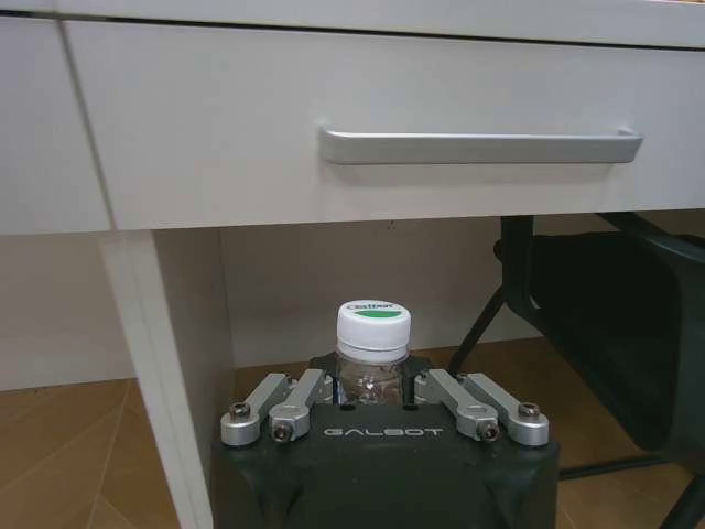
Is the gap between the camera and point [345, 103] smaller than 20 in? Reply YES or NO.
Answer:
YES
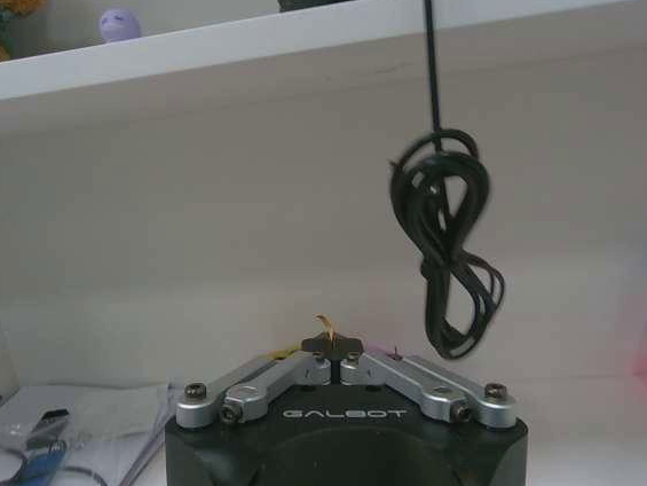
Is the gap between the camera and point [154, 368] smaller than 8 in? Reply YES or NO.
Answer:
NO
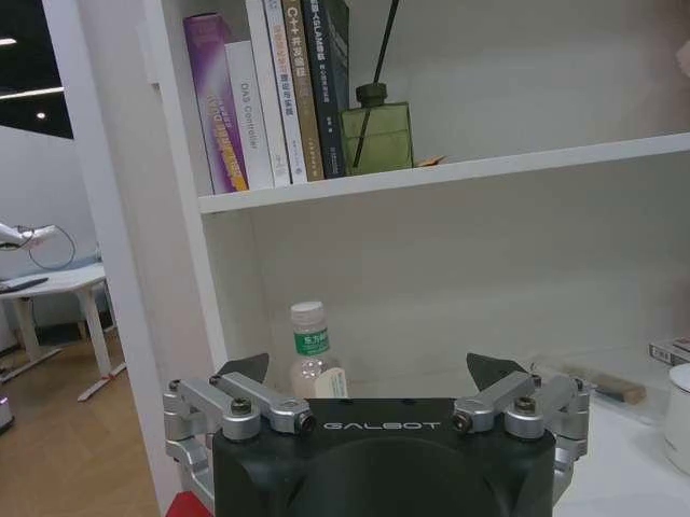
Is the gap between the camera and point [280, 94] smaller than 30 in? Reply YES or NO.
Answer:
YES
